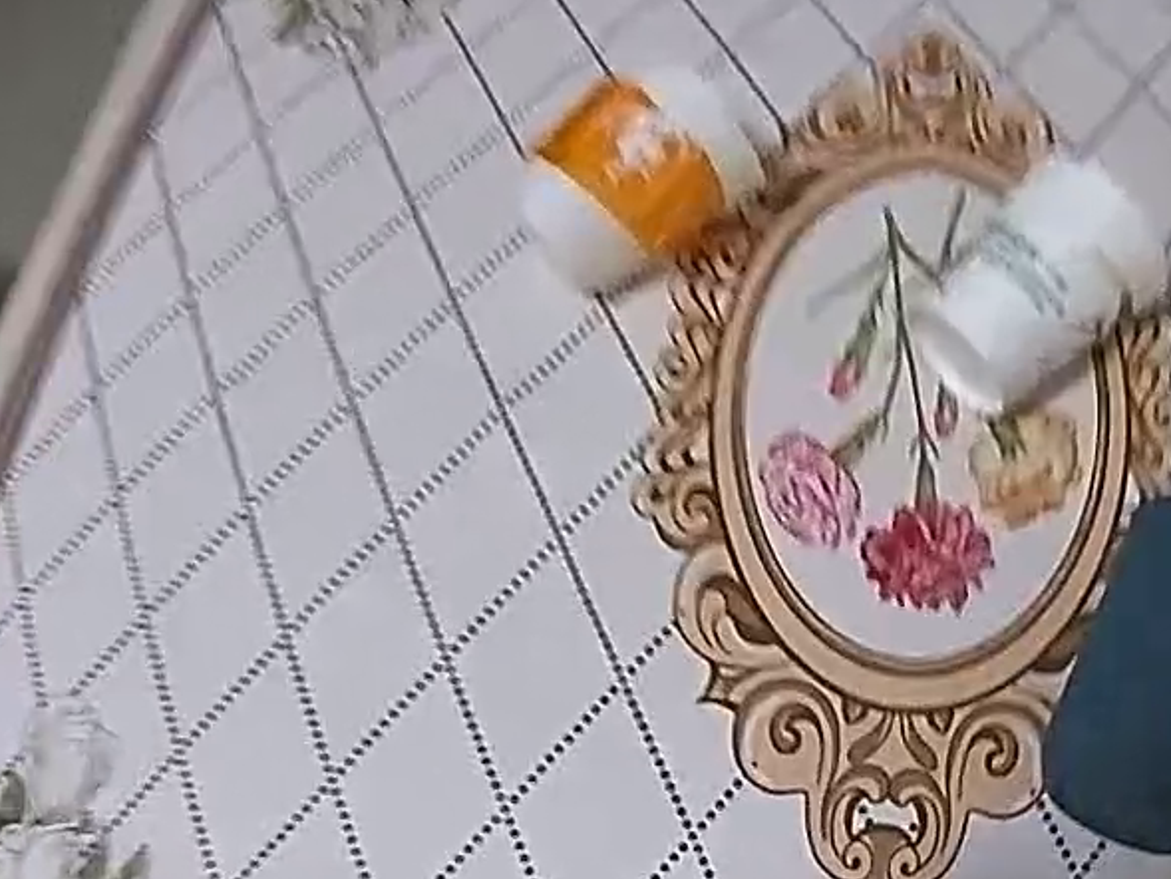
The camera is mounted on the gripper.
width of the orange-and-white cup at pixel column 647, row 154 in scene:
0.10 m
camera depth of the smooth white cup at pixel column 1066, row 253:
0.41 m
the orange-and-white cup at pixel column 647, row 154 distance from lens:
0.45 m
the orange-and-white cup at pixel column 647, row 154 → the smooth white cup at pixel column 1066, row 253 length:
0.16 m
